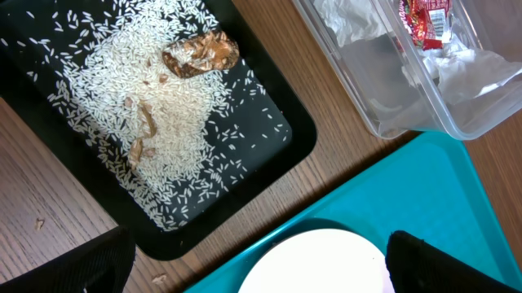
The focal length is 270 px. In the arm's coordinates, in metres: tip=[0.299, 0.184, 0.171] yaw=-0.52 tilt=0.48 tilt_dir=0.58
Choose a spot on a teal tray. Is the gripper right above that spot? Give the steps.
Teal tray: at (418, 194)
Going straight down, the gripper lands at: (221, 175)
Error right in the image ≈ 0.235 m
Error up in the image ≈ -0.029 m
Image right, in the arm's axes = (cos(yaw), sin(yaw)) = (cos(-0.52), sin(-0.52)) = (0.868, -0.497)
Image up, in the arm's axes = (-sin(yaw), cos(yaw)) = (0.497, 0.868)
Move = error right * image right + error up * image up = 0.235 * (0.868, -0.497) + (-0.029) * (0.497, 0.868) = (0.190, -0.142) m
Goal = tip + move = (0.299, 0.184) + (0.190, -0.142) = (0.489, 0.042) m
Distance to move = sqrt(0.190^2 + (-0.142)^2) = 0.237 m
Lined up (within 0.02 m)? 0.237 >= 0.02, so no
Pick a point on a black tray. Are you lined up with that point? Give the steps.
Black tray: at (165, 245)
Going straight down, the gripper lands at: (221, 175)
Error right in the image ≈ -0.051 m
Error up in the image ≈ -0.062 m
Image right, in the arm's axes = (cos(yaw), sin(yaw)) = (cos(-0.52), sin(-0.52)) = (0.868, -0.497)
Image up, in the arm's axes = (-sin(yaw), cos(yaw)) = (0.497, 0.868)
Move = error right * image right + error up * image up = -0.051 * (0.868, -0.497) + (-0.062) * (0.497, 0.868) = (-0.075, -0.028) m
Goal = tip + move = (0.299, 0.184) + (-0.075, -0.028) = (0.224, 0.156) m
Distance to move = sqrt((-0.075)^2 + (-0.028)^2) = 0.080 m
Lined up (within 0.02 m)? 0.080 >= 0.02, so no
